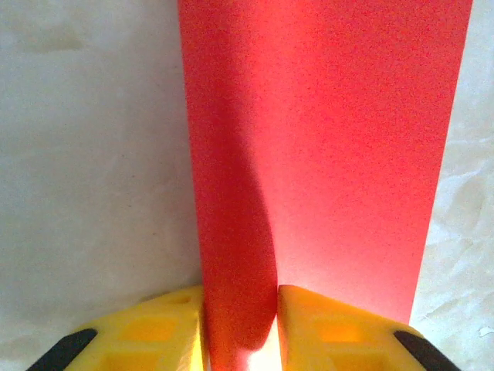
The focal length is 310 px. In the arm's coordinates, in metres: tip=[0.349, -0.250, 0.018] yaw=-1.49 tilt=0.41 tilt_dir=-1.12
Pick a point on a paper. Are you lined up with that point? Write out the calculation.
Paper: pixel (235, 256)
Going straight down, the gripper lands at: (244, 299)
Offset right in the picture ≈ -0.006 m
Offset up in the picture ≈ 0.021 m
Picture right, in the arm's axes = (cos(yaw), sin(yaw)) = (cos(-1.49), sin(-1.49)) = (0.081, -0.997)
Picture up, in the arm's axes = (-sin(yaw), cos(yaw)) = (0.997, 0.081)
Move = offset right × picture right + offset up × picture up = -0.006 × (0.081, -0.997) + 0.021 × (0.997, 0.081) = (0.020, 0.008) m
Target = tip + move = (0.349, -0.250) + (0.020, 0.008) = (0.369, -0.242) m
Length of the move = √(0.020² + 0.008²) = 0.022 m
Lined up (within 0.02 m)? 0.022 ≥ 0.02, so no
